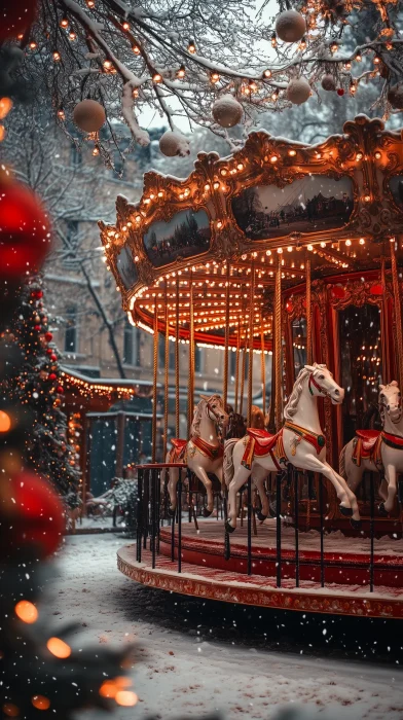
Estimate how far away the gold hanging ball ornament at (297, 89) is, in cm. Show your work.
Edges: (300, 77), (299, 105)
True span ≈ 26.8 cm
Span in the image = √((300 - 299)² + (105 - 77)²) = 28 px
Focal length ≈ 740 px
Distance from the camera = focal length × true span / span in the image = 740 × 26.8 / 28 = 708.3 cm
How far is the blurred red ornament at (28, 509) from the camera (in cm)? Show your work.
Edges: (30, 471), (30, 559)
True span ≈ 29.6 cm
Span in the image = 559 - 471 = 88 px
Distance from the camera = focal length × true span / span in the image = 740 × 29.6 / 88 = 248.9 cm
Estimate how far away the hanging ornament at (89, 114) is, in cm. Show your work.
Edges: (89, 99), (89, 133)
True span ≈ 28.1 cm
Span in the image = 133 - 99 = 34 px
Distance from the camera = focal length × true span / span in the image = 740 × 28.1 / 34 = 611.6 cm
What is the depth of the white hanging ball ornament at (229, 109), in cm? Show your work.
Edges: (227, 94), (227, 128)
True span ≈ 29.5 cm
Span in the image = 128 - 94 = 34 px
Distance from the camera = focal length × true span / span in the image = 740 × 29.5 / 34 = 642.1 cm
